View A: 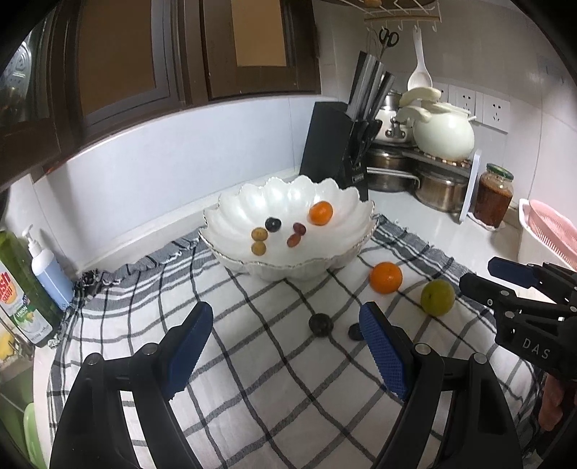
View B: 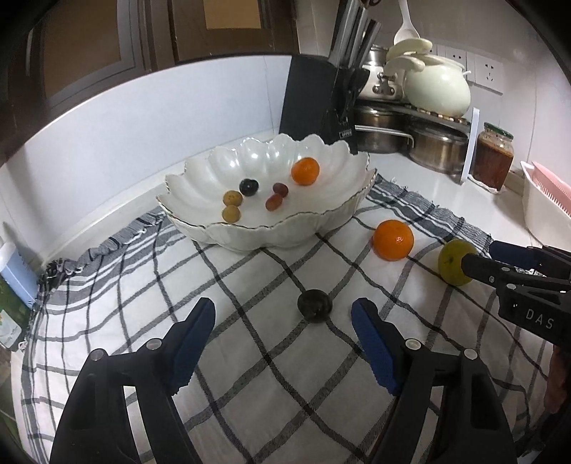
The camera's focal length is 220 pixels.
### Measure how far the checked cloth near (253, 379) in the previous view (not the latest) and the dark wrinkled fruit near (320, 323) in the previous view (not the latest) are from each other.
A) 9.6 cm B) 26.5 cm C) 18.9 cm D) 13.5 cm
A) 9.6 cm

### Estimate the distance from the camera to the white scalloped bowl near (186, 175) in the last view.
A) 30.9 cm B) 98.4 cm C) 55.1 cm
A) 30.9 cm

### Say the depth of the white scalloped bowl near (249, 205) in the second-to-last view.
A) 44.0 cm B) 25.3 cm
A) 44.0 cm

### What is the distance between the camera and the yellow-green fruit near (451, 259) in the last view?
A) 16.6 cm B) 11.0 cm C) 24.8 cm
A) 16.6 cm

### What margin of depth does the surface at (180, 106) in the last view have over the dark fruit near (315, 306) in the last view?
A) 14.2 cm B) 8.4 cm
A) 14.2 cm

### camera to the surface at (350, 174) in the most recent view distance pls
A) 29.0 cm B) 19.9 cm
A) 29.0 cm

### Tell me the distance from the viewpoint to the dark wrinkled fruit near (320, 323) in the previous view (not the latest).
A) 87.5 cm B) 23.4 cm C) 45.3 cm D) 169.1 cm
B) 23.4 cm

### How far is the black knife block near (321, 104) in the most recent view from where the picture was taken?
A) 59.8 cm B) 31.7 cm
B) 31.7 cm

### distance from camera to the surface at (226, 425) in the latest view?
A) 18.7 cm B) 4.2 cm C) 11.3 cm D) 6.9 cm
C) 11.3 cm

